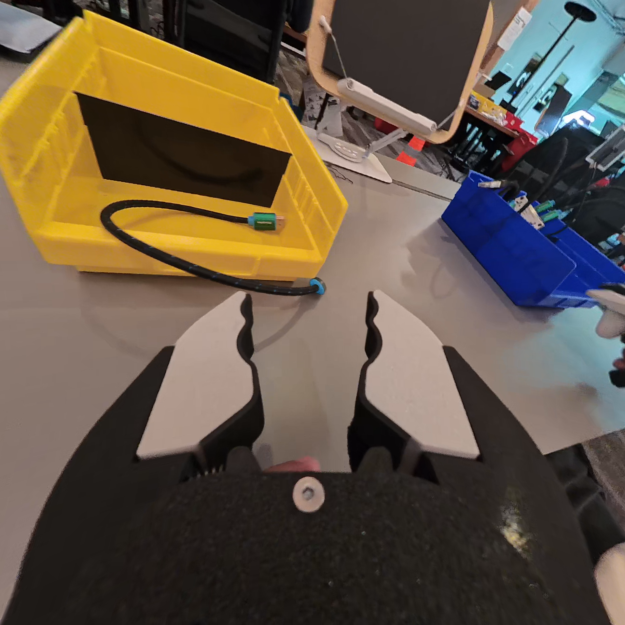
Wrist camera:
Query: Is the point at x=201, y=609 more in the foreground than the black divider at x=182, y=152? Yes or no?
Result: Yes
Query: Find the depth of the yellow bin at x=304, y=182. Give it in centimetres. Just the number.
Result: 28.1
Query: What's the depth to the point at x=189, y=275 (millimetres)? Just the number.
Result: 232
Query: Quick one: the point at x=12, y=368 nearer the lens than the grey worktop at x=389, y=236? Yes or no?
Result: Yes
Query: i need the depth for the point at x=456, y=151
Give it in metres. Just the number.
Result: 4.731
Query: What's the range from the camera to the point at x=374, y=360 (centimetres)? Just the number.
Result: 8.4
